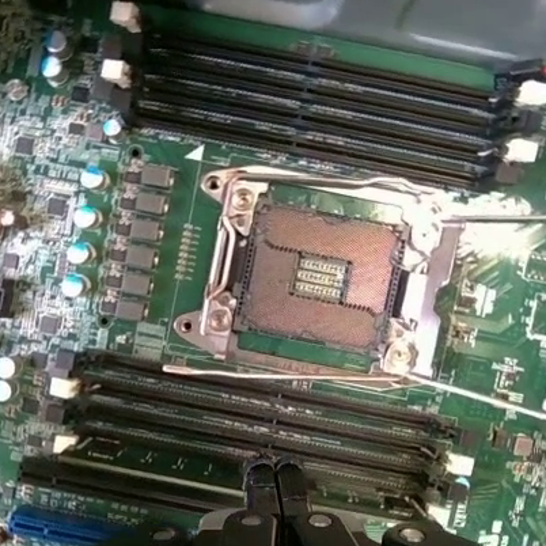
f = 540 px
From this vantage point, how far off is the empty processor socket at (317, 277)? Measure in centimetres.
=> Roughly 20.6 centimetres.
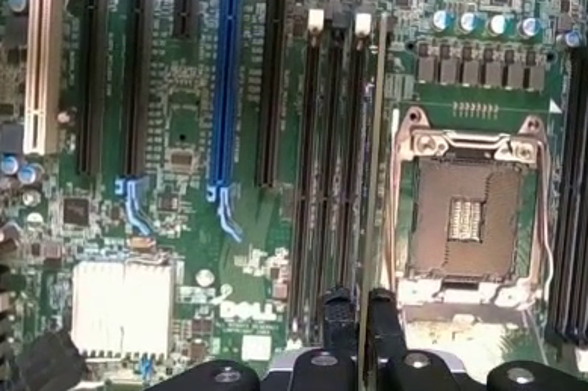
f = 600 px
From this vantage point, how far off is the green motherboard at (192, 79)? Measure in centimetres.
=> Roughly 27.4 centimetres.
